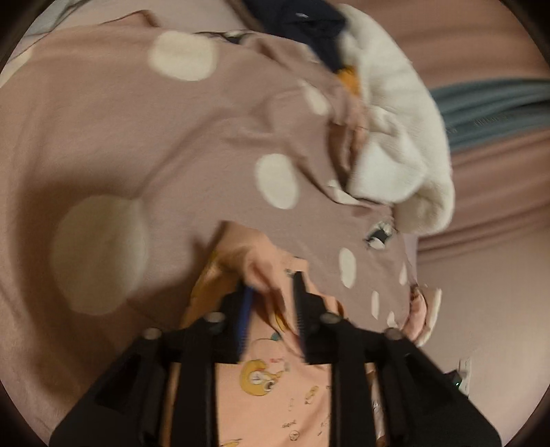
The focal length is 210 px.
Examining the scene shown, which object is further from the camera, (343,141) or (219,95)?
(343,141)

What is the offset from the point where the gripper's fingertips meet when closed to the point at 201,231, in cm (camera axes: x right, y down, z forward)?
(-5.3, -3.0, 1.4)

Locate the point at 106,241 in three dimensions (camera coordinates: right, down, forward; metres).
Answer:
(-0.094, 0.009, 0.088)

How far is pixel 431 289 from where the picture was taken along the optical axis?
2.093 ft

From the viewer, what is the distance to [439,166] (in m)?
0.34

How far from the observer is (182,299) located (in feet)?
0.40

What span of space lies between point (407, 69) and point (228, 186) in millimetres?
465

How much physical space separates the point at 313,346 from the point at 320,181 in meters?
0.26

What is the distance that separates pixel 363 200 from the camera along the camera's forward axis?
0.37 meters

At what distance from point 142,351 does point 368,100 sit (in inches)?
17.47

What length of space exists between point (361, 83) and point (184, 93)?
12.93 inches

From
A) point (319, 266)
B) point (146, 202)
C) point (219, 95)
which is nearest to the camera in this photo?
point (146, 202)

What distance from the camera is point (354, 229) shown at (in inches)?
15.48

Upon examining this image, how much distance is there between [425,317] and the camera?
591mm

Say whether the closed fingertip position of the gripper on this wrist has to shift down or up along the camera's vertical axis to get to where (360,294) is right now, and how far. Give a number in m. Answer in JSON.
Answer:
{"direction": "down", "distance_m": 0.102}

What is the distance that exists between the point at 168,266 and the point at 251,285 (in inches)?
2.26

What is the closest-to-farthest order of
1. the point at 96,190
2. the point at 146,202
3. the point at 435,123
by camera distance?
the point at 96,190 → the point at 146,202 → the point at 435,123

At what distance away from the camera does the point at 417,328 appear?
1.917 feet

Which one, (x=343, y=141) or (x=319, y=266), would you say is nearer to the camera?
(x=319, y=266)

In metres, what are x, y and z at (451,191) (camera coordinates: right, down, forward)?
(0.409, -0.077, 0.359)

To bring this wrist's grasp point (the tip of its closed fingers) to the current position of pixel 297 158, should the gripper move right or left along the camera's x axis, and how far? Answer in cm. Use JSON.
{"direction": "right", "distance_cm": 2.7}

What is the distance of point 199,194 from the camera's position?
14.7 cm

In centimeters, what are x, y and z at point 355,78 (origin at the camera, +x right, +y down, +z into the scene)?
(14.8, -27.3, 30.3)

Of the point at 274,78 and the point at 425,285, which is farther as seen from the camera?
the point at 425,285

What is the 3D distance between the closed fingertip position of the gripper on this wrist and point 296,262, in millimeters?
91

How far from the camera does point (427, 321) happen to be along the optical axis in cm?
58.3

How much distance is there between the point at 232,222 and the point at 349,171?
274 mm
